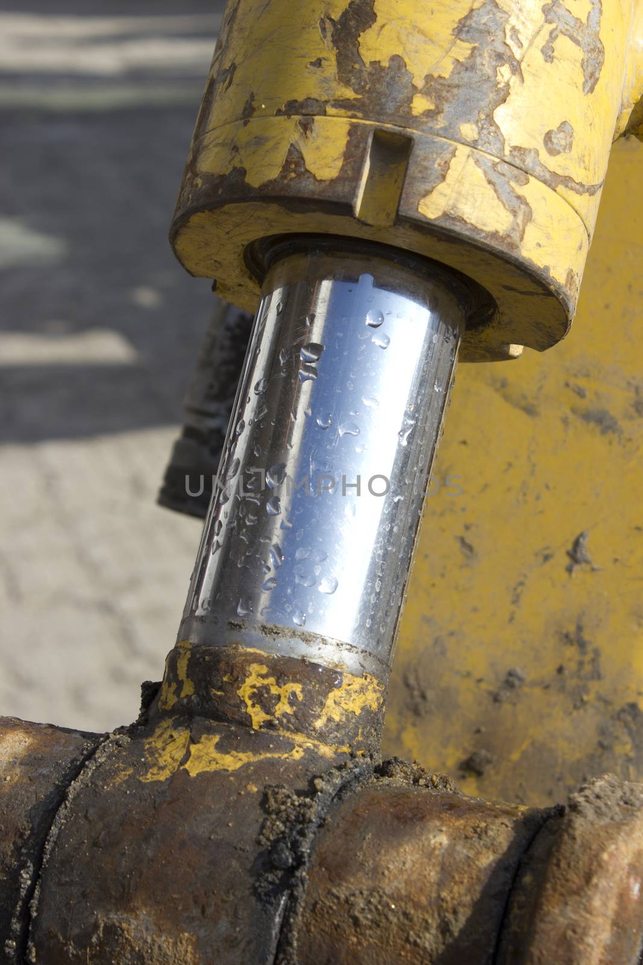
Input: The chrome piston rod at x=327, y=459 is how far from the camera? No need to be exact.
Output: 539 mm
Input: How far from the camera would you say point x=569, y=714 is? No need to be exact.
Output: 748 mm
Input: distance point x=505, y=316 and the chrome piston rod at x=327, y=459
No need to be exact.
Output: 98 mm
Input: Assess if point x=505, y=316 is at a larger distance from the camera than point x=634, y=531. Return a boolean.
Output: False
